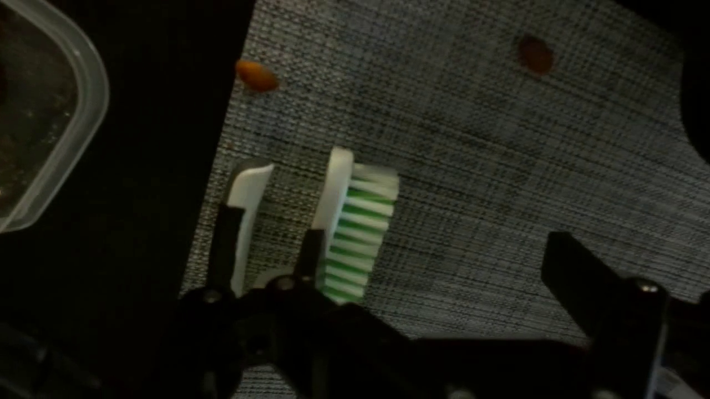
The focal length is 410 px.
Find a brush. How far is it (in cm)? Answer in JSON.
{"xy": [363, 238], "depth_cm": 17.8}
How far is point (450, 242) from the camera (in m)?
0.211
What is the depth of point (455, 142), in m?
0.192
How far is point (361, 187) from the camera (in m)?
0.175
